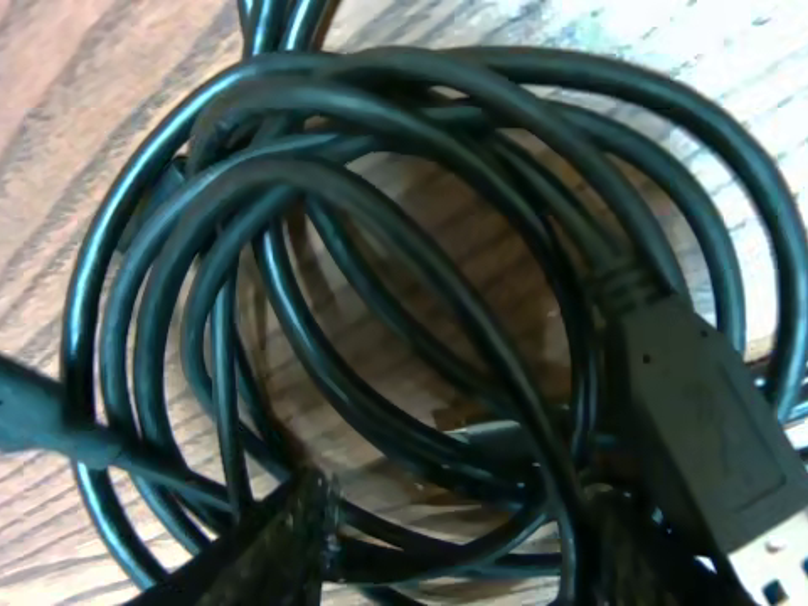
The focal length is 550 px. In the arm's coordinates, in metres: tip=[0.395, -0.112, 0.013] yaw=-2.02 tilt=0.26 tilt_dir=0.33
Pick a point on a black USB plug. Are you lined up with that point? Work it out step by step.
Black USB plug: at (704, 419)
Going straight down, the gripper lands at: (456, 479)
Gap right in the image ≈ 0.036 m
Gap up in the image ≈ 0.025 m
Image right, in the arm's axes = (cos(yaw), sin(yaw)) = (cos(-2.02), sin(-2.02)) = (-0.434, -0.901)
Image up, in the arm's axes = (-sin(yaw), cos(yaw)) = (0.901, -0.434)
Move = gap right · image right + gap up · image up = 0.036 · (-0.434, -0.901) + 0.025 · (0.901, -0.434) = (0.007, -0.043) m
Goal = tip + move = (0.395, -0.112) + (0.007, -0.043) = (0.402, -0.155) m
Distance to move = √(0.007² + (-0.043)²) = 0.044 m
Lined up (within 0.02 m)? 0.044 ≥ 0.02, so no
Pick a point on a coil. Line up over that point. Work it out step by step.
Coil: at (137, 253)
Going straight down, the gripper lands at: (456, 479)
Gap right in the image ≈ -0.052 m
Gap up in the image ≈ 0.041 m
Image right, in the arm's axes = (cos(yaw), sin(yaw)) = (cos(-2.02), sin(-2.02)) = (-0.434, -0.901)
Image up, in the arm's axes = (-sin(yaw), cos(yaw)) = (0.901, -0.434)
Move = gap right · image right + gap up · image up = -0.052 · (-0.434, -0.901) + 0.041 · (0.901, -0.434) = (0.060, 0.029) m
Goal = tip + move = (0.395, -0.112) + (0.060, 0.029) = (0.455, -0.083) m
Distance to move = √(0.060² + 0.029²) = 0.067 m
Already lined up (within 0.02 m)? 0.067 ≥ 0.02, so no
